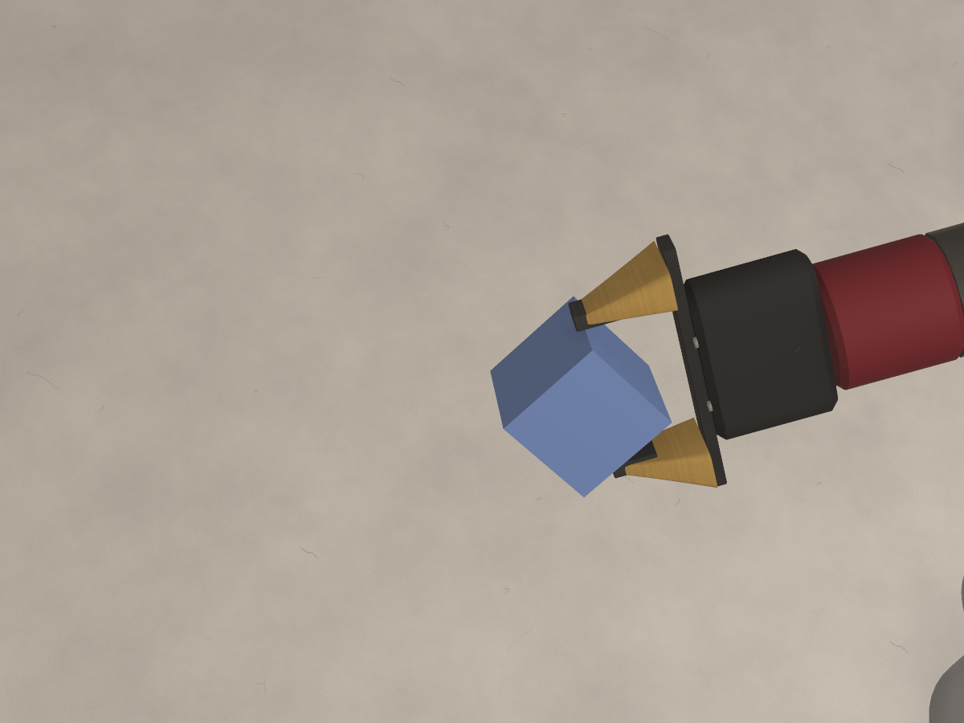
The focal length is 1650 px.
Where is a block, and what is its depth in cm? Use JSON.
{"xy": [578, 400], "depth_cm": 71.9}
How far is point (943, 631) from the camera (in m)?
0.869
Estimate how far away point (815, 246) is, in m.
0.979
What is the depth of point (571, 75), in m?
1.019
